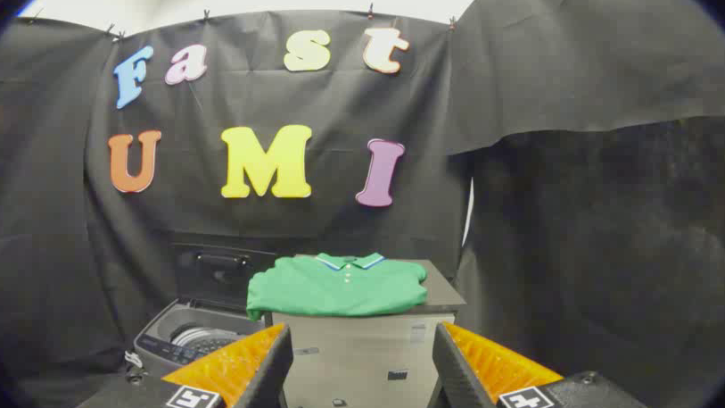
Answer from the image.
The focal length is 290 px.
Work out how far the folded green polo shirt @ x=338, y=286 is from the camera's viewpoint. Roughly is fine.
Approximately 540 millimeters.

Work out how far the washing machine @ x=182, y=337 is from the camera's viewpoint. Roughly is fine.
Approximately 586 millimeters.

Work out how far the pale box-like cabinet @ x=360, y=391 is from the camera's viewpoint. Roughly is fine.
Approximately 506 millimeters.

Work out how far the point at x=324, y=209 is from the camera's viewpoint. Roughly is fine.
Approximately 1080 millimeters.

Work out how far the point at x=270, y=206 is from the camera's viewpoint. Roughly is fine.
Approximately 1054 millimeters.

